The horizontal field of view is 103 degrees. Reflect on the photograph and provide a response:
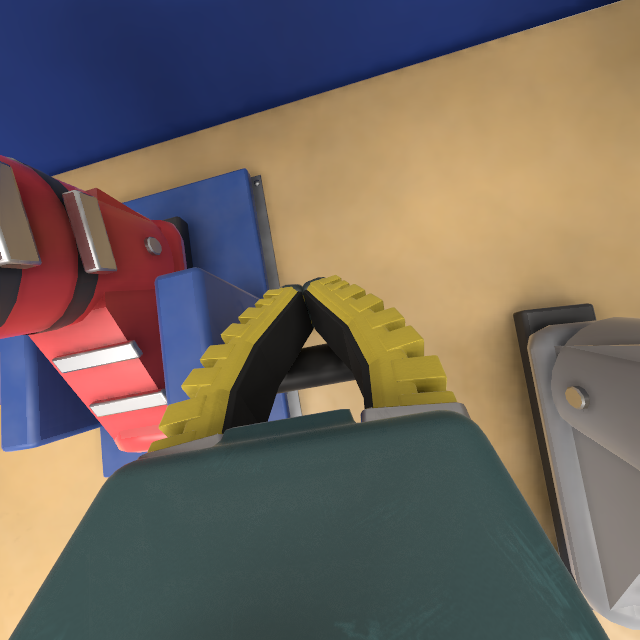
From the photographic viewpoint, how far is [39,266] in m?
0.15

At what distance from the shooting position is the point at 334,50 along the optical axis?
1.112ft

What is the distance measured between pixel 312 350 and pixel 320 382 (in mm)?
17

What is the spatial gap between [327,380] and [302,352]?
0.063 ft

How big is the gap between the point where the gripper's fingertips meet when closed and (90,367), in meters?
0.21

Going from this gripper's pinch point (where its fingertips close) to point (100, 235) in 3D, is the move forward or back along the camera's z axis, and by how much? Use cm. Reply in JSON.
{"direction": "forward", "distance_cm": 4.0}

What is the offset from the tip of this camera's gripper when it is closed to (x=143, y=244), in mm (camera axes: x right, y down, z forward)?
(-160, -63, 97)

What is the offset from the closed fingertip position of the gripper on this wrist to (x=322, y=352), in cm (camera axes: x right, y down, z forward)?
(0.8, 2.4, -1.1)

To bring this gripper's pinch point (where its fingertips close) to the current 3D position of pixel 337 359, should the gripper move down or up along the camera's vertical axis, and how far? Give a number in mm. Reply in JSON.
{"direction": "down", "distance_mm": 27}

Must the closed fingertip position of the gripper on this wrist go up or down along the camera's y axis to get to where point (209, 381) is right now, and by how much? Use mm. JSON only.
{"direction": "down", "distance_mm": 28}

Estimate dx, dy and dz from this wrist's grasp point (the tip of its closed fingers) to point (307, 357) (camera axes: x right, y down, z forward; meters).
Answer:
(0.000, 0.027, -0.011)

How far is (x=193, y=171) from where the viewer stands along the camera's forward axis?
38.5 centimetres

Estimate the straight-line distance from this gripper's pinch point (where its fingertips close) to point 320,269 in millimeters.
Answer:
210

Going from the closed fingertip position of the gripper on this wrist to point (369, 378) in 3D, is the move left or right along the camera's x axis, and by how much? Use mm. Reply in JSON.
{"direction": "right", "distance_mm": 21}

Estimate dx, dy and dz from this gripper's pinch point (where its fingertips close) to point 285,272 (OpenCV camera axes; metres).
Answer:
(-0.041, -0.058, 0.207)

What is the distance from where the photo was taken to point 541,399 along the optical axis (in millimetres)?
252

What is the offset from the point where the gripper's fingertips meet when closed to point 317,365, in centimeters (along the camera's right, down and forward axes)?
(0.5, 3.1, -1.3)

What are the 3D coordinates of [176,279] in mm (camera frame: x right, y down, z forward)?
(-108, -30, 189)

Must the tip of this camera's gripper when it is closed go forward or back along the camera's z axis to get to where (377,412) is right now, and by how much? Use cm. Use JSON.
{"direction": "back", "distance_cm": 8.1}

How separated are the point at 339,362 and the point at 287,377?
1.09 inches
